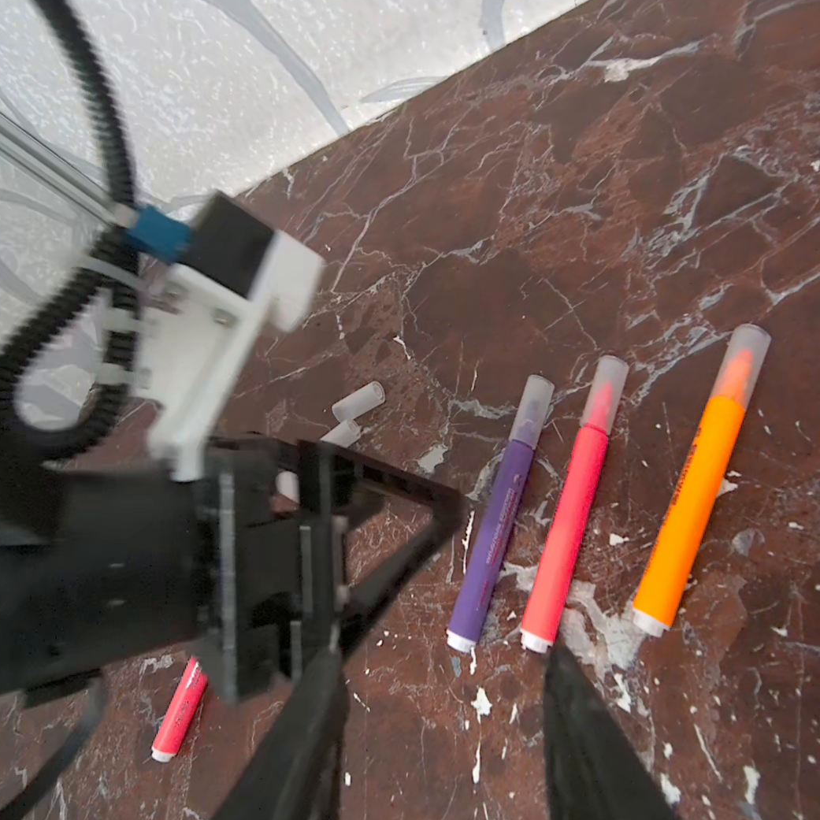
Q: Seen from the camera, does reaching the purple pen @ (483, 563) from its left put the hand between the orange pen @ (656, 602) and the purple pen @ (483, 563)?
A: no
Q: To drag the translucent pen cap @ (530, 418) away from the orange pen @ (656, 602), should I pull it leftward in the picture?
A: yes
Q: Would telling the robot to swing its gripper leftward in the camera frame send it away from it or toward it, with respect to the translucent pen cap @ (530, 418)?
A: away from it
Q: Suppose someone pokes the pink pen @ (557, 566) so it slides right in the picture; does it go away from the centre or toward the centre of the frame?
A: away from the centre
